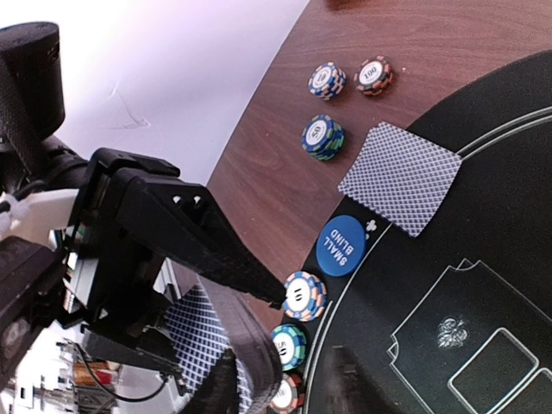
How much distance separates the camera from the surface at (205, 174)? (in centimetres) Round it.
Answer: Close to 54 cm.
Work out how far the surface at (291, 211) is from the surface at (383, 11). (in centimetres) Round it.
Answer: It comes to 25 cm.
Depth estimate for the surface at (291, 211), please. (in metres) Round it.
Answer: About 0.30 m from the camera.
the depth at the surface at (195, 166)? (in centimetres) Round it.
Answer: Maybe 53 cm.
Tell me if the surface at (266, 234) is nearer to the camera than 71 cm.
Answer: Yep
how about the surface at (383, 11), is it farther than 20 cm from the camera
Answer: Yep
